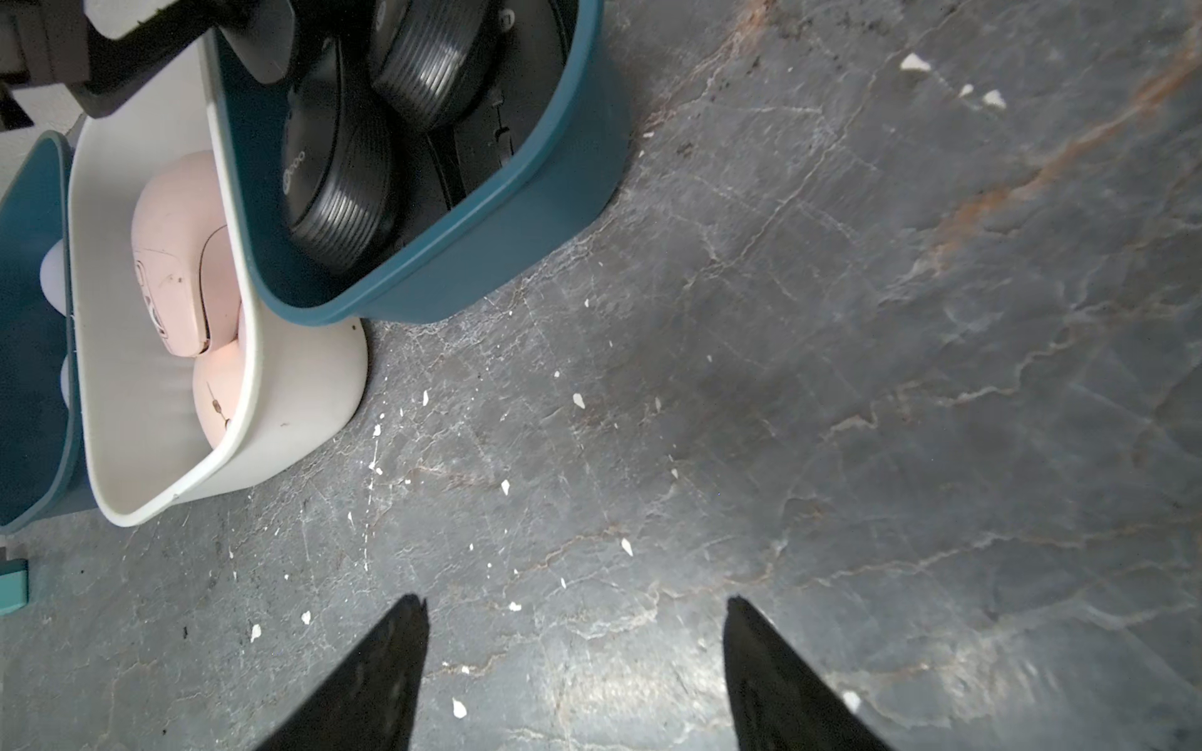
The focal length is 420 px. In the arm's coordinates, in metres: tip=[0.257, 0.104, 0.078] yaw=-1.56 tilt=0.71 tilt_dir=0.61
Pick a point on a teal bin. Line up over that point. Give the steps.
Teal bin: pixel (548, 191)
Going straight down, the gripper lands at: (663, 540)
Offset right in the image: about -0.022 m
Offset up in the image: about 0.108 m
Image right, in the arm's axes = (cos(yaw), sin(yaw)) = (cos(-1.56), sin(-1.56)) = (0.011, -1.000)
Image up, in the arm's axes = (-sin(yaw), cos(yaw)) = (1.000, 0.011)
Move = offset right * image right + offset up * image up = -0.022 * (0.011, -1.000) + 0.108 * (1.000, 0.011) = (0.108, 0.023) m
New position = tip + move = (0.257, 0.104) + (0.108, 0.023) = (0.365, 0.127) m
Length of the move = sqrt(0.108^2 + 0.023^2) = 0.110 m
Lined up before the move (within 0.02 m)? 0.110 >= 0.02, so no
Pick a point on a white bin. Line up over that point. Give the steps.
White bin: pixel (156, 465)
Going straight down, the gripper lands at: (663, 540)
Offset right in the image: about -0.280 m
Offset up in the image: about 0.016 m
Image right, in the arm's axes = (cos(yaw), sin(yaw)) = (cos(-1.56), sin(-1.56)) = (0.011, -1.000)
Image up, in the arm's axes = (-sin(yaw), cos(yaw)) = (1.000, 0.011)
Move = offset right * image right + offset up * image up = -0.280 * (0.011, -1.000) + 0.016 * (1.000, 0.011) = (0.013, 0.280) m
New position = tip + move = (0.257, 0.104) + (0.013, 0.280) = (0.270, 0.384) m
Length of the move = sqrt(0.013^2 + 0.280^2) = 0.280 m
Lined up before the move (within 0.02 m)? 0.280 >= 0.02, so no
